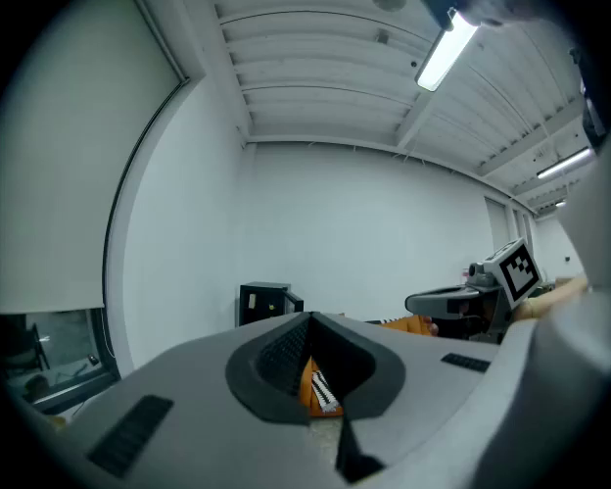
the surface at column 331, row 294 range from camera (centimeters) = 143
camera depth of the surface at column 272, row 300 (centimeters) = 110
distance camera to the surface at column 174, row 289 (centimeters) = 77
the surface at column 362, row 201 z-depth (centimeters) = 159
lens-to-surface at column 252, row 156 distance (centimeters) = 160
